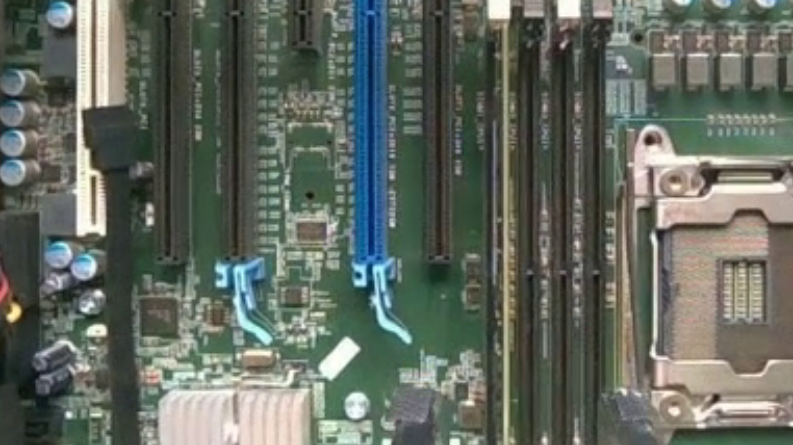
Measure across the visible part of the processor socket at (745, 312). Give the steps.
Physical size ≈ 8.4 cm
Endpoints: (741, 158), (749, 426)
Size in the image = √((749 − 741)² + (426 − 158)²) = 268 px
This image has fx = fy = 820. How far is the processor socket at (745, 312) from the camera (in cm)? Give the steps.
Distance = focal length × physical size ÷ size in the image = 820 × 8.4 ÷ 268 = 25.7 cm
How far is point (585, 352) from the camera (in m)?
0.256
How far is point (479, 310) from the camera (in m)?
0.258
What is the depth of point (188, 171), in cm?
25.5
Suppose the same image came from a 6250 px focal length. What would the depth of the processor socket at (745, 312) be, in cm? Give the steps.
Distance = focal length × physical size ÷ size in the image = 6250 × 8.4 ÷ 268 = 195.9 cm
